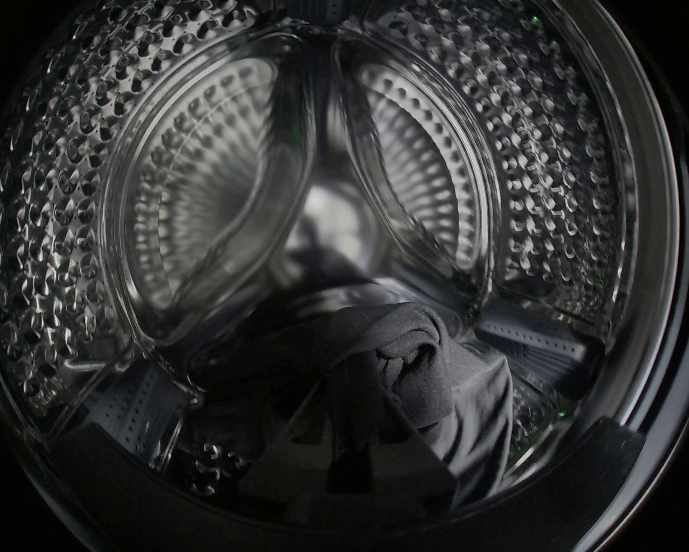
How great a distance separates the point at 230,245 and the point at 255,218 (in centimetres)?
3.1

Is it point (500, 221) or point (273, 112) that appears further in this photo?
point (500, 221)

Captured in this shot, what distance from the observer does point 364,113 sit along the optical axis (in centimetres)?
14.3

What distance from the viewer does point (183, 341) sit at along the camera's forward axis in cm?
15.2

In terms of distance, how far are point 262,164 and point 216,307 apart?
5.26 inches

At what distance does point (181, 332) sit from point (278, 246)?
5.61 inches

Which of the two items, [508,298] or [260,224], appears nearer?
[260,224]

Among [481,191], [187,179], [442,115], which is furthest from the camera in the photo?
[481,191]

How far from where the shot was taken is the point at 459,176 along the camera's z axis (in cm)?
23.5

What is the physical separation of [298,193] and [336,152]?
48 millimetres

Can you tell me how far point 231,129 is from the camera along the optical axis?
0.421 feet

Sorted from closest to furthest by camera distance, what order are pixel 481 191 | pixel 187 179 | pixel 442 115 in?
pixel 187 179 → pixel 442 115 → pixel 481 191

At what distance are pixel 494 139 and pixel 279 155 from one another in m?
0.261

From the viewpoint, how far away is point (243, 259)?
5.52 inches

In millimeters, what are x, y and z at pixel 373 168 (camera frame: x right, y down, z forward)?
(26, -93, 148)

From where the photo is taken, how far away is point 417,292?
0.676 ft

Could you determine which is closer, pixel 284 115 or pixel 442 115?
pixel 284 115

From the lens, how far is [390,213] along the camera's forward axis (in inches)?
6.37

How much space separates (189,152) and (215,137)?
29 mm

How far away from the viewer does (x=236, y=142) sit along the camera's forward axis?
0.430ft

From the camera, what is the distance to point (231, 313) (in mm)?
155

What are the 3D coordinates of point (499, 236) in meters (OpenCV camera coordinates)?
(0.226, -0.056, 0.217)

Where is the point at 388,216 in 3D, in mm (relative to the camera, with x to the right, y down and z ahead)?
(41, -54, 164)
